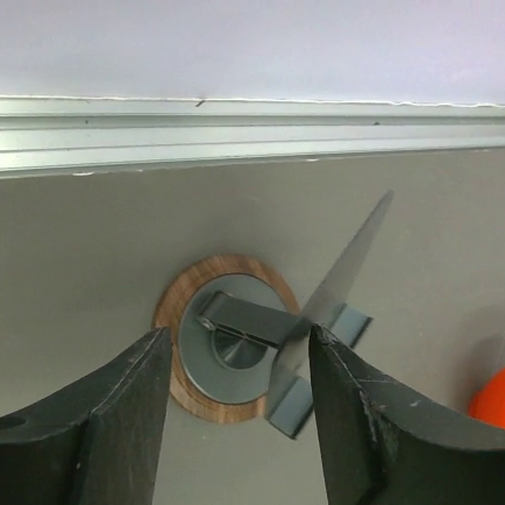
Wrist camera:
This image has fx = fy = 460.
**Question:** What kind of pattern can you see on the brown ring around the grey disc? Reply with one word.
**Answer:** Woodgrain

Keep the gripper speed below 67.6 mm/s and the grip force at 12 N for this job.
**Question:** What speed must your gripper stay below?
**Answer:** 67.6 mm/s

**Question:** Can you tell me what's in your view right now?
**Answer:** Two dark gripper fingers are over a flat grey-brown surface, around a metal piece with a thin blade-like plate by a grey disc with a brown rim, with a pale metal rail along the top and a bit of something orange at the right edge.

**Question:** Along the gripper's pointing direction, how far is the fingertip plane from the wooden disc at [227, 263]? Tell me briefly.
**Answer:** Something like 3.6 inches.

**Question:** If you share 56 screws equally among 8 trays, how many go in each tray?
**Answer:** Each tray gets 7 screws.

